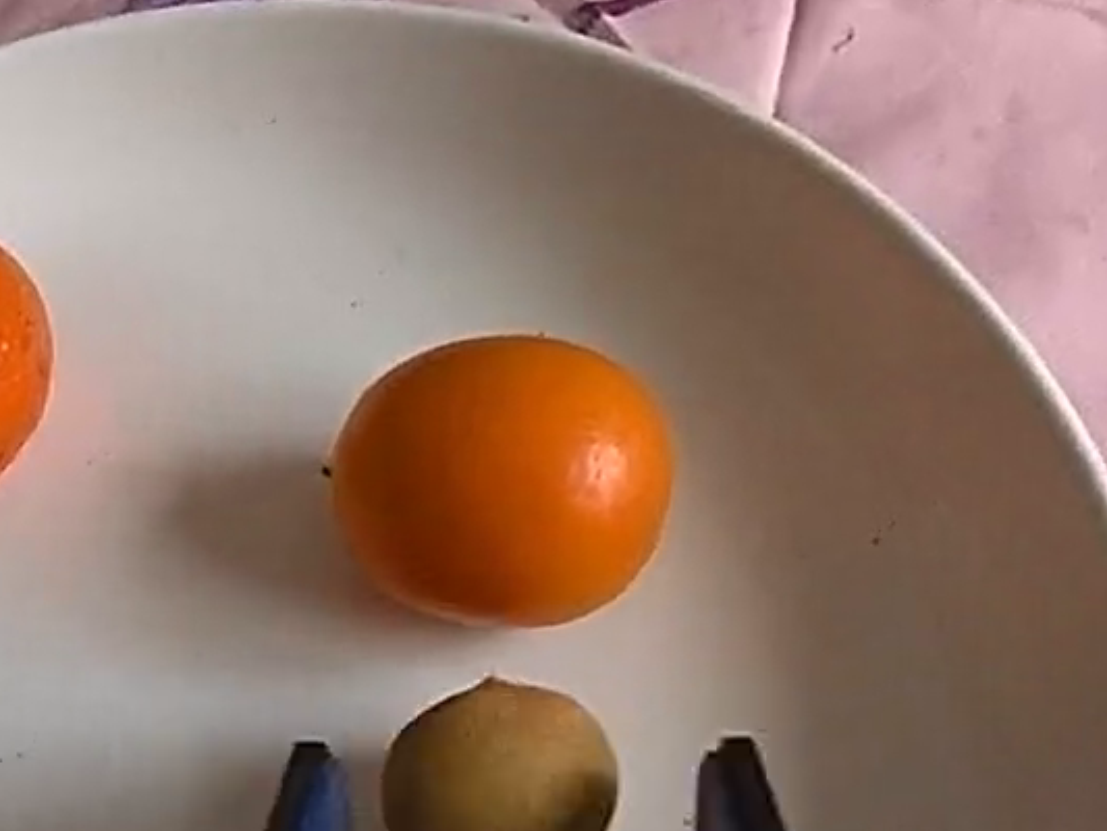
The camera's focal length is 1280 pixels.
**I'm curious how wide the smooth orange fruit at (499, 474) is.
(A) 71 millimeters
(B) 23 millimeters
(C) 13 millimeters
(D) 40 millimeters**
(D) 40 millimeters

